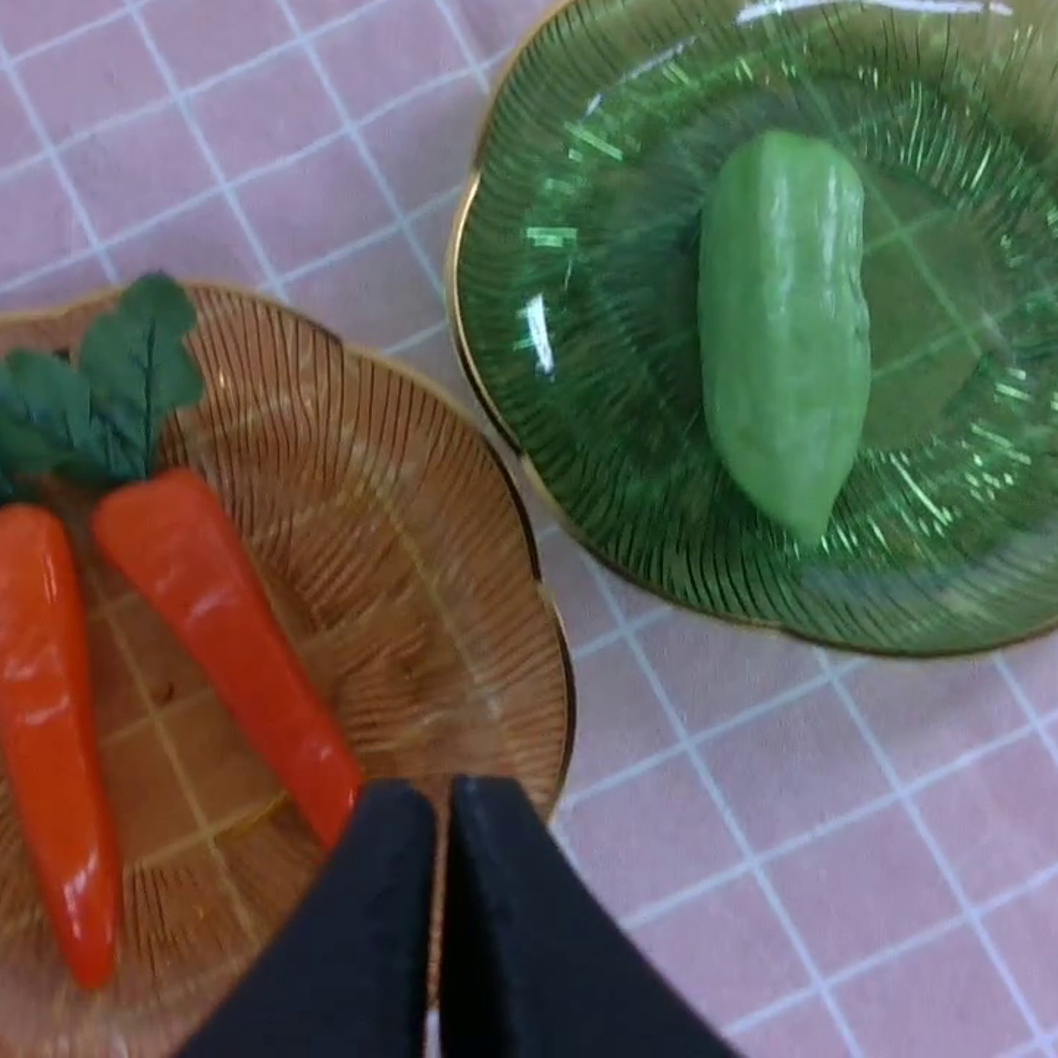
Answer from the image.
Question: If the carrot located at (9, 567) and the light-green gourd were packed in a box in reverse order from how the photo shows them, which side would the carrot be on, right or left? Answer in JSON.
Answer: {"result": "right"}

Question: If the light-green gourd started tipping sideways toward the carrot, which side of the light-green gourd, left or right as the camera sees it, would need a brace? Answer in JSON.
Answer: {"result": "left"}

